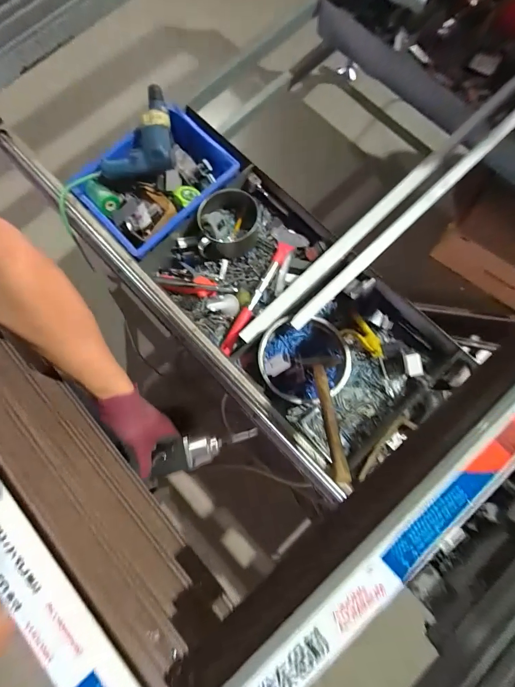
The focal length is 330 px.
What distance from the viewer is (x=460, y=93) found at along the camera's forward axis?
0.948m

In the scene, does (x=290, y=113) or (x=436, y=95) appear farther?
(x=290, y=113)

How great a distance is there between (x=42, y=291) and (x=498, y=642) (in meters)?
0.708

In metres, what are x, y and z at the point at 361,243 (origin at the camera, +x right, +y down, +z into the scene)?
(0.251, -0.242, 0.805)

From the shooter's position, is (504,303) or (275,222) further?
(504,303)

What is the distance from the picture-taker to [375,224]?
0.807 meters

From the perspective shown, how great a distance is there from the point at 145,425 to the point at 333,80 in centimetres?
188.7

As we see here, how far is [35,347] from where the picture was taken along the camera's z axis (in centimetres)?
40.9

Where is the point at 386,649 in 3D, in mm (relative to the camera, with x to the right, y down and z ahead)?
(432, 1024, 1120)

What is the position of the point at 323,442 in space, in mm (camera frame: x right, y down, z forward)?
(155, 232, 785)

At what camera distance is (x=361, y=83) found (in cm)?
165.3

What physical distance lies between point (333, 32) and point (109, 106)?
112.7 cm

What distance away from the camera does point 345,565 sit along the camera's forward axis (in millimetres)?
256

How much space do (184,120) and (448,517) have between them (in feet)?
3.215

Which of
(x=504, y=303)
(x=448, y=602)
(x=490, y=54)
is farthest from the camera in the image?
(x=504, y=303)

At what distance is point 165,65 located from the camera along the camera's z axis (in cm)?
161.4

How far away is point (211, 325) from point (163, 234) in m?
0.245

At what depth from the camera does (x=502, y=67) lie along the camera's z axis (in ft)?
3.025

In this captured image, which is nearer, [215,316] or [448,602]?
[448,602]

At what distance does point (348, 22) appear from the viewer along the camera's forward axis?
3.234ft

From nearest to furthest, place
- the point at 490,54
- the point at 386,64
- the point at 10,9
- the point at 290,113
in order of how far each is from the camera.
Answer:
1. the point at 10,9
2. the point at 490,54
3. the point at 386,64
4. the point at 290,113

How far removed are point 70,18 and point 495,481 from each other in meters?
1.123

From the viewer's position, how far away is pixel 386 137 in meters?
1.602
